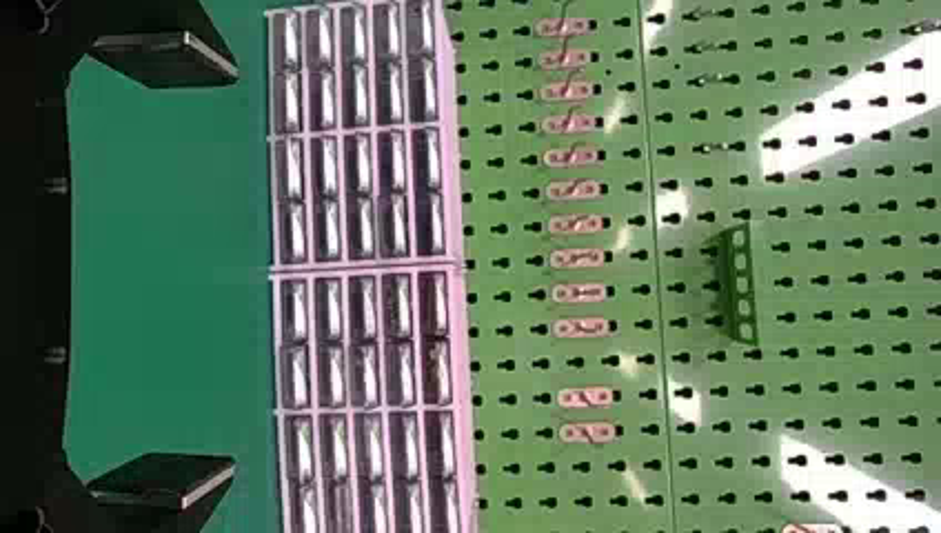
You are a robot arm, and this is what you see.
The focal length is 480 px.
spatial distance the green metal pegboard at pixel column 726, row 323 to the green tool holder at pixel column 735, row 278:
7 cm
